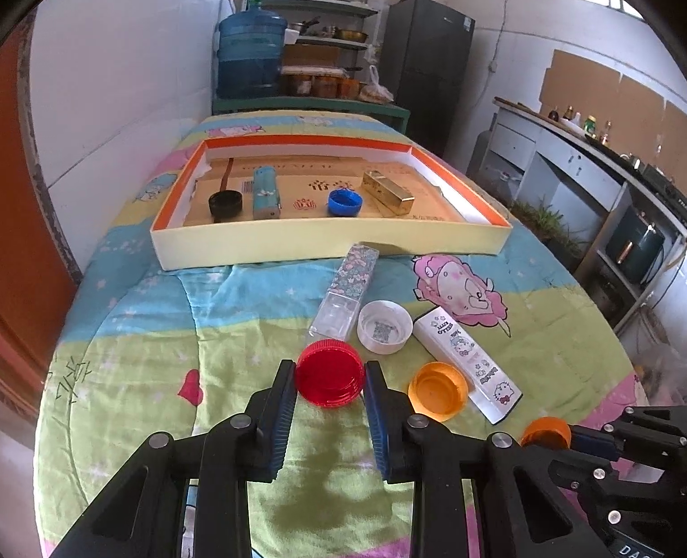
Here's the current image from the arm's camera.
Which sits in front relative to the camera, the gold box at (388, 193) or the black cap at (225, 205)?
the black cap
Need depth of the blue cap at (345, 203) from the camera. Report lengths in inches.
10.0 inches
Guess how far the shallow tray at (328, 249) is from the lens. Report lengths in inches.
7.5 inches
Could you work out the distance between the blue cap at (345, 203) and the point at (402, 309)? Report lengths in inches.
5.3 inches
